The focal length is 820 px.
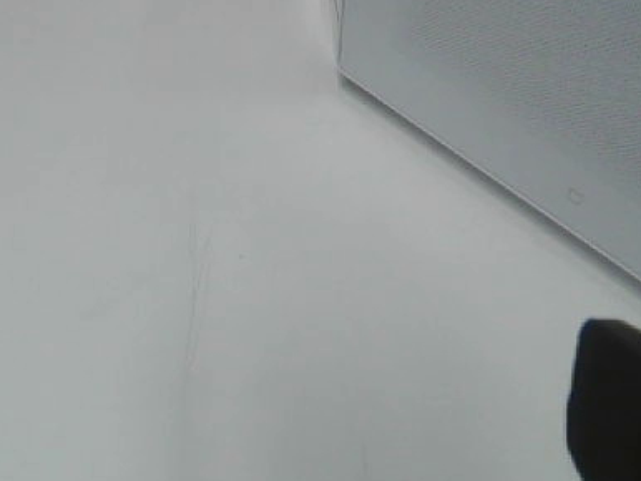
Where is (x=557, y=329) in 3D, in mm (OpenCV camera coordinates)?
(117, 44, 426)

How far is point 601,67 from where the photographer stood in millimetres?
379

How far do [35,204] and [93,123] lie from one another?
0.073m

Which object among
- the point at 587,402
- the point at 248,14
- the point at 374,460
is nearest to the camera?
the point at 587,402

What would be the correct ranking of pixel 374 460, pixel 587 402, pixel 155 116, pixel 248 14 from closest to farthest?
pixel 587 402 → pixel 374 460 → pixel 155 116 → pixel 248 14

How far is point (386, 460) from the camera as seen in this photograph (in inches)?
15.04

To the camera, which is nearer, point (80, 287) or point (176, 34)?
point (80, 287)

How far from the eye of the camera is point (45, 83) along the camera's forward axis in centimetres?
54.1

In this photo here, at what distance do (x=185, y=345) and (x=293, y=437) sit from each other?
7.3 cm

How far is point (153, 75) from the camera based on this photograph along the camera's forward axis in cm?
54.5

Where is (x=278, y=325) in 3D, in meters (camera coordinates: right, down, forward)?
(-0.022, 0.044, 0.425)

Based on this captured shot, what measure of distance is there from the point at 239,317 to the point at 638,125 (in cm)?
21.1

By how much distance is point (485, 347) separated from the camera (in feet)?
1.374

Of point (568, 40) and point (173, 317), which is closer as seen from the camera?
point (568, 40)

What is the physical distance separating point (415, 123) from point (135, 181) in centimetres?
17.5

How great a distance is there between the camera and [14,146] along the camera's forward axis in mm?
503

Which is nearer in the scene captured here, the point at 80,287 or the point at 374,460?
the point at 374,460

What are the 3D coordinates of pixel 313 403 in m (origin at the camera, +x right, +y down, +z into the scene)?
(-0.004, 0.078, 0.398)

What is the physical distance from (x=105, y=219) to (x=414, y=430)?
20.9 centimetres

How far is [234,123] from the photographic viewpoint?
0.517 meters

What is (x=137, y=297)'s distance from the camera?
1.424 feet

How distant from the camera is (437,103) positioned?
0.481 metres

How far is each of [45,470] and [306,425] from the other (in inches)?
4.79
